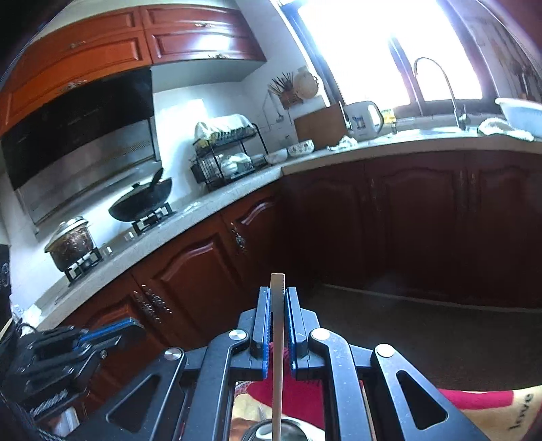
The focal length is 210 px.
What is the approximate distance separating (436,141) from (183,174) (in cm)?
130.0

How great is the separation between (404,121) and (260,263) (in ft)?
3.69

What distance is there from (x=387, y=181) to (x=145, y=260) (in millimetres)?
886

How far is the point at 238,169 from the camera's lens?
1.20 metres

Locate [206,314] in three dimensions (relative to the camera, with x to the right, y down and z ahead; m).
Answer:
(-0.256, 0.282, 0.739)

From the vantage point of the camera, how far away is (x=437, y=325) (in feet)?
2.21

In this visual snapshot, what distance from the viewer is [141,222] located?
82.0cm

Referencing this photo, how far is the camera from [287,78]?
1.14 meters

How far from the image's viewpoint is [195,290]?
711 millimetres

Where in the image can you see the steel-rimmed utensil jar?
[271, 431]

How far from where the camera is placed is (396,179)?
64.4 cm

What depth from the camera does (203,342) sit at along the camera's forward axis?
0.73 meters

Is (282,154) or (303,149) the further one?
(282,154)

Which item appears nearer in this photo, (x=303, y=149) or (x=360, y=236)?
(x=360, y=236)

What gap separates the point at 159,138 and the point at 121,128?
12.00 inches

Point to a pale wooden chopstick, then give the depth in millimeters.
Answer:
[277,360], 111 millimeters

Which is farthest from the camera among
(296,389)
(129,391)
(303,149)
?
(303,149)

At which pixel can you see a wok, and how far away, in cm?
(142,204), 69.9 cm

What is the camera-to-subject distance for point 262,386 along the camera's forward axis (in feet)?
1.09

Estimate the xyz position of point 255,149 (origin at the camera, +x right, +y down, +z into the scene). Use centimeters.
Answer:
(-12.6, -67.2, 143.2)
